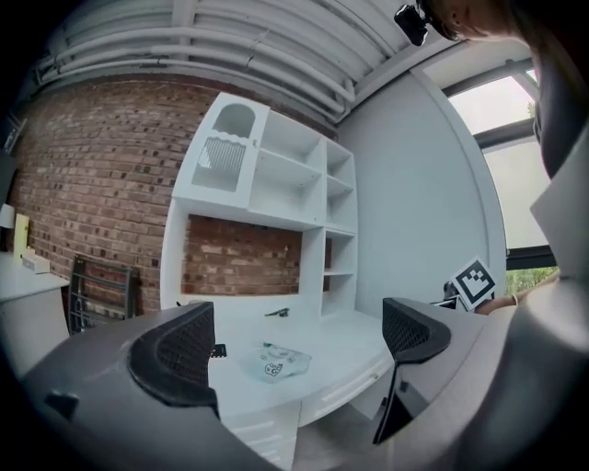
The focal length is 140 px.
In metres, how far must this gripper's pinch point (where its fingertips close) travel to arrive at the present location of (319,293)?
0.654

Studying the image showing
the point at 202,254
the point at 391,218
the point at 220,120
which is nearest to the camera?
the point at 220,120

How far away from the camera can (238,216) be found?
0.652 meters

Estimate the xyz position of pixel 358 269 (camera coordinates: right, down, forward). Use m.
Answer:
(0.481, 0.277, 1.037)

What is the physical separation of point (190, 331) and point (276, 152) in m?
1.061

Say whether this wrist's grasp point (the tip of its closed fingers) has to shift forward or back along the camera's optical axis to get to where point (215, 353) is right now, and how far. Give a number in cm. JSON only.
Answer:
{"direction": "forward", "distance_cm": 20.0}

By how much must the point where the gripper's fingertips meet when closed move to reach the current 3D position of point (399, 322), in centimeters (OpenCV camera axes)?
(6.4, 0.9, -3.4)

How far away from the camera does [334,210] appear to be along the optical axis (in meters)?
1.083

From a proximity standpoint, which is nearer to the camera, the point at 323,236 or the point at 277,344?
the point at 277,344

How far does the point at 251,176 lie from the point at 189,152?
0.943 feet

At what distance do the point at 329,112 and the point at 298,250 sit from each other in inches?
57.36

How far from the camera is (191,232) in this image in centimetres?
67.9

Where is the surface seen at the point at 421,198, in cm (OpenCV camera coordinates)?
(78.5, -22.8, 69.5)

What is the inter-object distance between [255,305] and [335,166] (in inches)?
47.70

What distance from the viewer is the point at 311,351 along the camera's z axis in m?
0.398

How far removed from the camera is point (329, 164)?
1.105 meters

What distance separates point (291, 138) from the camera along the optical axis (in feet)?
2.821

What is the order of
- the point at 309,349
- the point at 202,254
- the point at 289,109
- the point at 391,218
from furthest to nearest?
the point at 289,109, the point at 391,218, the point at 202,254, the point at 309,349

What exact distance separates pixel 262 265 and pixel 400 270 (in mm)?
897

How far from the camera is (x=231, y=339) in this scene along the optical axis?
0.410m

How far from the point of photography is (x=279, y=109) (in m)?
1.072

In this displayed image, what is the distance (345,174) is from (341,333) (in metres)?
1.059

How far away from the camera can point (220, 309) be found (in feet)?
2.077

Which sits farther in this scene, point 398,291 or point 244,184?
point 398,291

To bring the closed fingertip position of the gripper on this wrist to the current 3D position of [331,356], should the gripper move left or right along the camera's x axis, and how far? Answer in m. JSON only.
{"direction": "right", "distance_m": 0.106}

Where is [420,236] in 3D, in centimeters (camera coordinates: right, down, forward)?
(74.7, 1.7, 69.1)

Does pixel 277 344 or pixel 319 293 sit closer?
pixel 277 344
